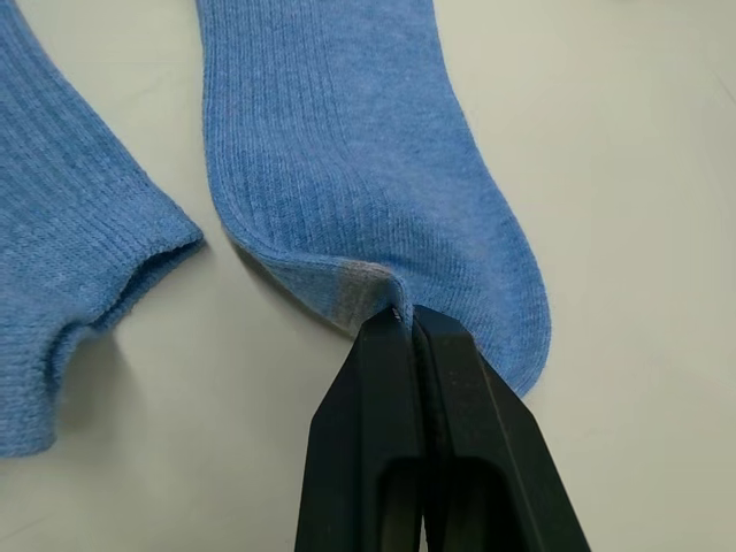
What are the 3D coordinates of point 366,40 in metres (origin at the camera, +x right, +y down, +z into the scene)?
(0.000, -0.074, 0.140)

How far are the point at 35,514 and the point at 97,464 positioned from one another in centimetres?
1.2

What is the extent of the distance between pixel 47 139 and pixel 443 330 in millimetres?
91

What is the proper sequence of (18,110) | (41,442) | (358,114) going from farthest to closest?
(358,114) > (18,110) > (41,442)

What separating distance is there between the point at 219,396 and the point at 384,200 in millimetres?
59

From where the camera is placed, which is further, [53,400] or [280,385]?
[280,385]

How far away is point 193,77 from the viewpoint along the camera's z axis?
0.379ft

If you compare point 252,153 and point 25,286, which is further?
point 252,153

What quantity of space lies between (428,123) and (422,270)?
53 mm

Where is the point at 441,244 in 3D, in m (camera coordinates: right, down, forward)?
(0.019, -0.008, 0.113)

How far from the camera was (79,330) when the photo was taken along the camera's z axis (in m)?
0.080

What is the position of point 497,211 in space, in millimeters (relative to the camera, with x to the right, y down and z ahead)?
(39, -19, 132)

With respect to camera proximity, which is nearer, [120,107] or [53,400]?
[53,400]

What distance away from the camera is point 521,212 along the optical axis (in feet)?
0.458

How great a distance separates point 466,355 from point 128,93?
10.0cm

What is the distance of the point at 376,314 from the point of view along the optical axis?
9.5cm

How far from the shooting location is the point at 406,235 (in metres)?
0.111

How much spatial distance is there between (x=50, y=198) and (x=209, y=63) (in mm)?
55

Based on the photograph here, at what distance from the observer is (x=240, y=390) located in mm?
96

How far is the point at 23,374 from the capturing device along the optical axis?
70 millimetres

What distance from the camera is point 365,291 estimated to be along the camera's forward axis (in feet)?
0.329

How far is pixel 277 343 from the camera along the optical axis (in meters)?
0.102

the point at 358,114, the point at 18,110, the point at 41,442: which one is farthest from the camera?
the point at 358,114
